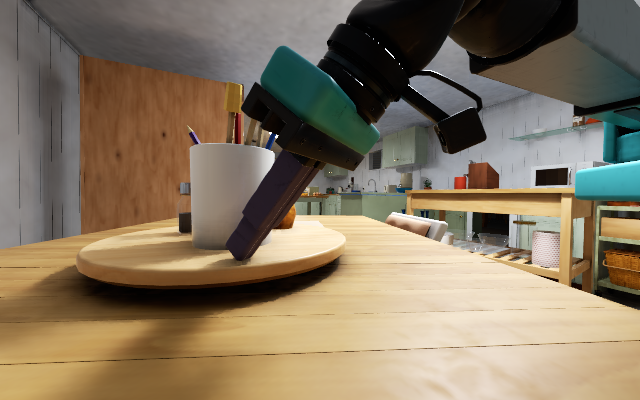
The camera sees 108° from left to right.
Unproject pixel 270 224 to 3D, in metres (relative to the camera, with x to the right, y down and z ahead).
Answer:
(-0.047, 0.023, 0.222)

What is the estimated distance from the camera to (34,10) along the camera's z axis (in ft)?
5.39

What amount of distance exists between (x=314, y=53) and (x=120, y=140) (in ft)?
5.76

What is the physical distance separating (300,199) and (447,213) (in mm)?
2618

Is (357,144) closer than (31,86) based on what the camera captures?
Yes

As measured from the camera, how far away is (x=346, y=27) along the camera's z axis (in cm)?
15.2

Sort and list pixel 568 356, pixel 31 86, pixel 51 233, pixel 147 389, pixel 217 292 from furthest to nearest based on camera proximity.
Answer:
pixel 51 233 → pixel 31 86 → pixel 217 292 → pixel 568 356 → pixel 147 389

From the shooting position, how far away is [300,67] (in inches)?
5.14

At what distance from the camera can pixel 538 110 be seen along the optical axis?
2834 mm

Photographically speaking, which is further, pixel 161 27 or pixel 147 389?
pixel 161 27

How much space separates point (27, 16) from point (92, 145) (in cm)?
93.1

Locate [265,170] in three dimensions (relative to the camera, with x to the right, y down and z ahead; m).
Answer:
(-0.071, -0.038, 0.303)

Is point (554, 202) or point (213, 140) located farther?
point (213, 140)

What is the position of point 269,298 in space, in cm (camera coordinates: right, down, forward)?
(-4.9, 9.5, 22.6)

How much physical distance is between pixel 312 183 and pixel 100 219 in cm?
608.8

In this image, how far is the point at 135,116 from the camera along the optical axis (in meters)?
1.80

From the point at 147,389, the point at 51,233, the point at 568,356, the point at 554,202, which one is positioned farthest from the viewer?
the point at 51,233

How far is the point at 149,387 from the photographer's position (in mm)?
121

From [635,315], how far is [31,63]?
290.3cm

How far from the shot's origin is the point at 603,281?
6.625 feet

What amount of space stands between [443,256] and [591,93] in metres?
0.29

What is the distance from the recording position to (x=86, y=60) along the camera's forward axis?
66.23 inches

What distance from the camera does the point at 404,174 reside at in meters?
4.36
